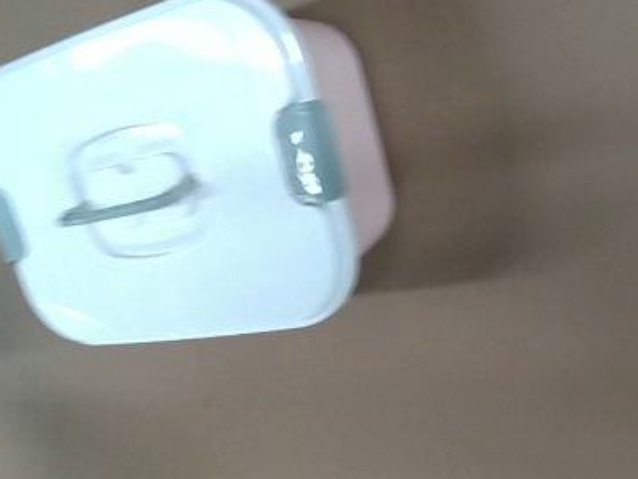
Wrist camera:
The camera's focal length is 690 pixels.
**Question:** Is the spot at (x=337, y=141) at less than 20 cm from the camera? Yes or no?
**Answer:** No.

